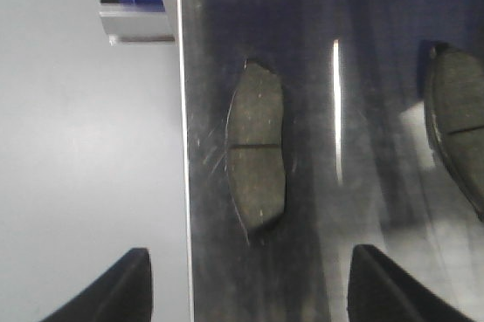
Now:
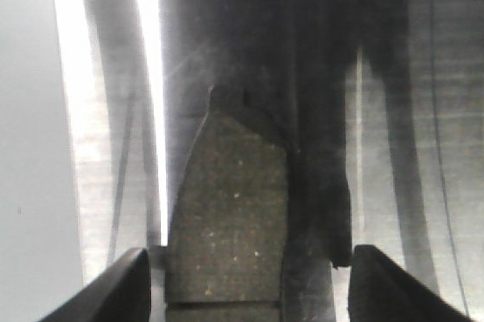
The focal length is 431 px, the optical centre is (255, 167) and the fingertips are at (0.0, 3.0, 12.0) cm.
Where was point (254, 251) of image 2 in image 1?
[268, 120]
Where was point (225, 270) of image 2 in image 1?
[255, 129]
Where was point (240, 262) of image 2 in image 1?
[262, 125]
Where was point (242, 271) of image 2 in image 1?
[263, 130]
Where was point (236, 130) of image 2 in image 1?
[259, 68]
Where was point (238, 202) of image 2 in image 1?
[260, 98]
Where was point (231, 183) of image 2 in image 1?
[257, 90]
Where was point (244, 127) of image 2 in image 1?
[262, 68]
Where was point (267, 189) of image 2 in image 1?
[273, 93]
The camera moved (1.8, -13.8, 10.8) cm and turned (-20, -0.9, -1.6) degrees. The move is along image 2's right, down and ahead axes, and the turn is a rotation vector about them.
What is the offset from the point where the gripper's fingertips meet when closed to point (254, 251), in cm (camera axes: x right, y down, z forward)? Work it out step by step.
In image 1: (268, 120)
Lens distortion: small
Without the rotation = (268, 120) rotated by (20, 0.9, 1.6) degrees = (280, -45)
Disparity in y = -45 - 251 = -296 px
Pixels from centre = -45 - 167 = -212 px
Depth = (focal length · move down - pixels from centre · move ahead) / disparity = (431 · (-13.8) - (-212) · 10.8) / (-296) = (-5947.8 - (-2289.6)) / (-296) = -3658.2 / (-296) = 12.4 cm
Right of the camera = (x - centre x) · depth / focal length = (254 - 255) · 12.4 / 431 = 0.0 cm
Down from the camera = (y - centre y) · depth / focal length = (251 - 167) · 12.4 / 431 = 2.4 cm
Offset = (right, down, depth) - fingertips = (0.0, 2.4, 12.4) - (0.0, 3.0, 12.0) = (0.0, -0.6, 0.4) cm
Would closing now pinch that exact spot? maybe
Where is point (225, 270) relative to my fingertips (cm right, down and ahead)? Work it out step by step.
In image 1: (255, 129)
Lens distortion: small
Without the rotation = (255, 129) rotated by (20, 0.9, 1.6) degrees = (266, -34)
Disparity in y = -34 - 270 = -304 px
Pixels from centre = -34 - 167 = -201 px
Depth = (focal length · move down - pixels from centre · move ahead) / disparity = (431 · (-13.8) - (-201) · 10.8) / (-304) = (-5947.8 - (-2170.8)) / (-304) = -3777 / (-304) = 12.4 cm
Right of the camera = (x - centre x) · depth / focal length = (225 - 255) · 12.4 / 431 = -0.9 cm
Down from the camera = (y - centre y) · depth / focal length = (270 - 167) · 12.4 / 431 = 3.0 cm
Offset = (right, down, depth) - fingertips = (-0.9, 3.0, 12.4) - (0.0, 3.0, 12.0) = (-0.9, 0.0, 0.4) cm
Would closing now pinch that exact spot? yes
